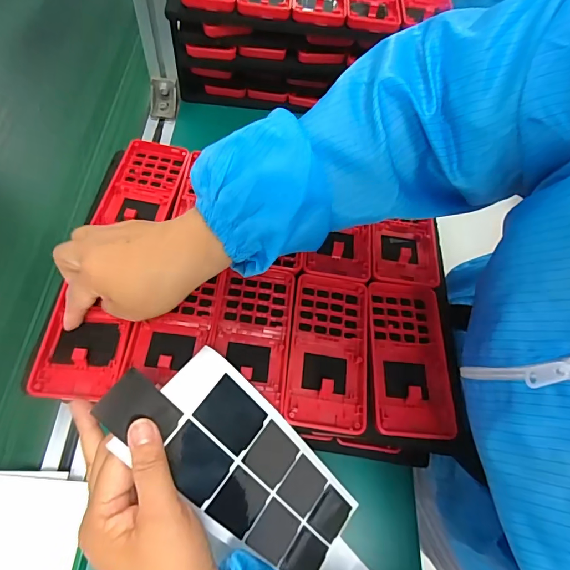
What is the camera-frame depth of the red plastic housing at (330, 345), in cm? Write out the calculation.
Edges: (323, 274), (323, 433)
Real span across the line of sight ≈ 13.0 cm
Span in the image = 433 − 274 = 159 px
Focal length ≈ 390 px
Distance from the camera = focal length × real span ÷ span in the image = 390 × 13.0 ÷ 159 = 31.9 cm
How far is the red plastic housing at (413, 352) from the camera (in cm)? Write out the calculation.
Edges: (407, 285), (416, 439)
Real span across the line of sight ≈ 12.8 cm
Span in the image = √((416 − 407)² + (439 − 285)²) = 154 px
Distance from the camera = focal length × real span ÷ span in the image = 390 × 12.8 ÷ 154 = 32.4 cm
